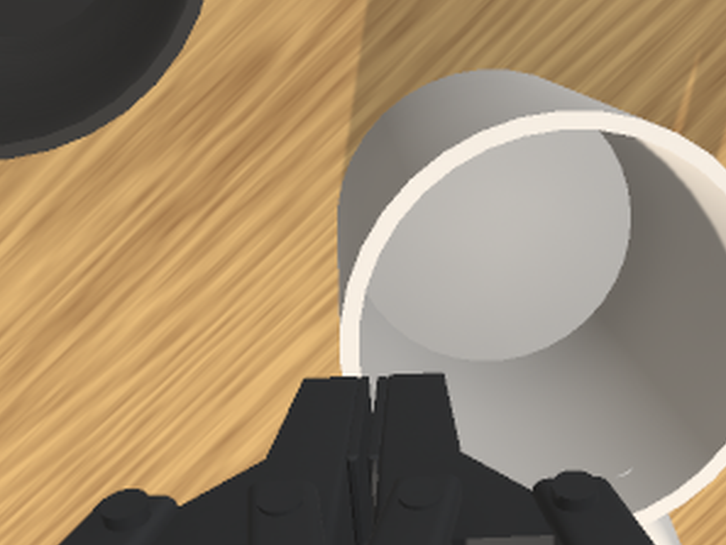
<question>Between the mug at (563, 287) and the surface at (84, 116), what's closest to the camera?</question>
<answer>The surface at (84, 116).</answer>
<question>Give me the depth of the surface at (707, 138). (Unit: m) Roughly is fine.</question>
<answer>Around 0.25 meters.</answer>
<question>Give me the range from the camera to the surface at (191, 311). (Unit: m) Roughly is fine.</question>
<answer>Around 0.25 meters.</answer>
